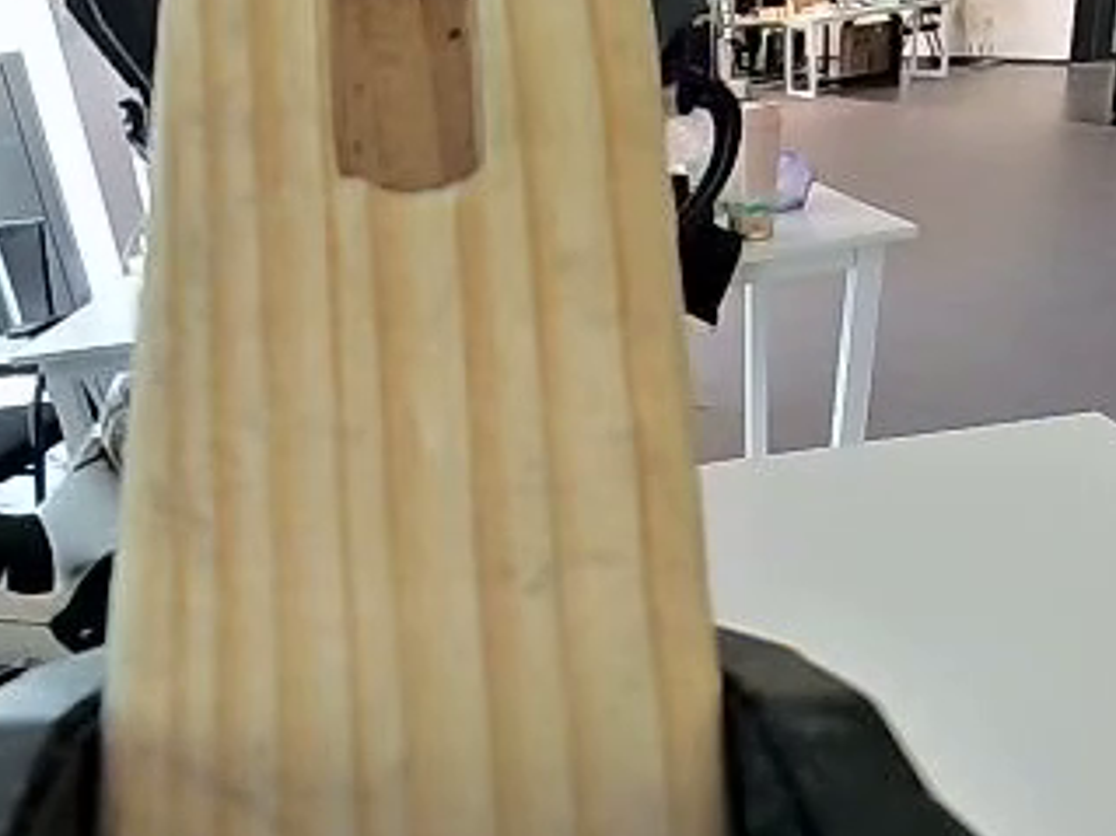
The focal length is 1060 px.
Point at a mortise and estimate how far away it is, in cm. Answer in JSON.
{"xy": [400, 19], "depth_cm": 9.4}
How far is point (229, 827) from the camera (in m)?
0.073
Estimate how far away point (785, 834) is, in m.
0.069
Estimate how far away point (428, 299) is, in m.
0.081
